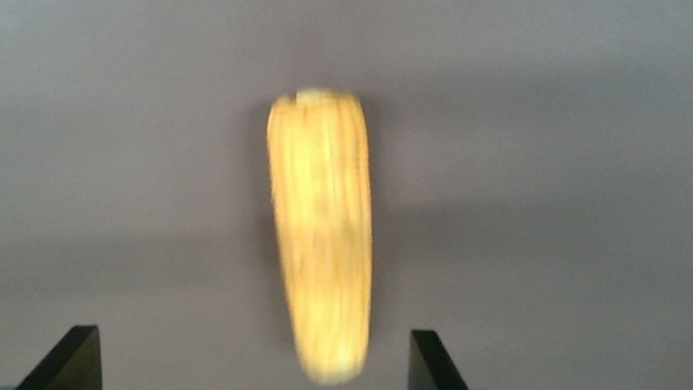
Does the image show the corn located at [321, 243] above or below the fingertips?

above

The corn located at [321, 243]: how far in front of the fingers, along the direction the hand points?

9.8 cm

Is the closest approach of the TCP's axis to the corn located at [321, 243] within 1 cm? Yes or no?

no

